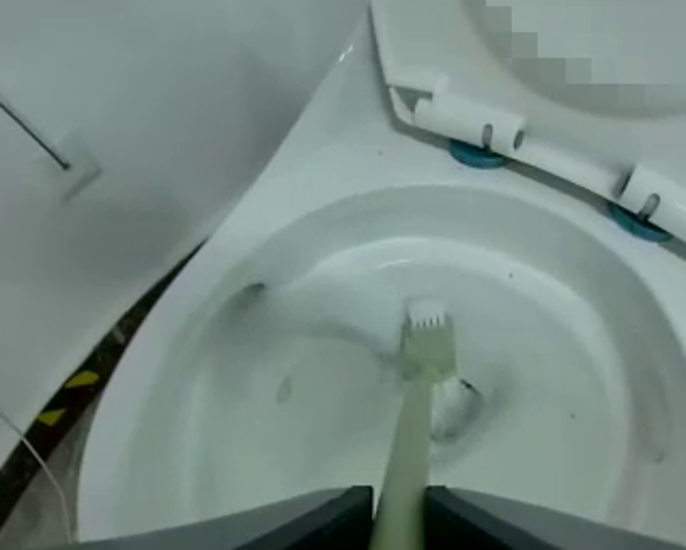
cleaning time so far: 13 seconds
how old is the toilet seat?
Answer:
i can't tell its age from the photo.
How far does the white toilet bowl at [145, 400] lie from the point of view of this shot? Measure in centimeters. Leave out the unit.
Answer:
17.3
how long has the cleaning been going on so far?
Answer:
13 seconds
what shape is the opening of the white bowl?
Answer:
it's a rounded oval.
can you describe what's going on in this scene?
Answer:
a gripper is holding a pale brush with a long handle inside a white toilet bowl. the seat is partly visible at the upper right, with blue-green pieces under its hinges. on the left there's a pale wall and a dark strip with yellow marks near the floor.
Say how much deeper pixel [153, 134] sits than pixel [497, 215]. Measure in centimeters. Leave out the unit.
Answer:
35.6
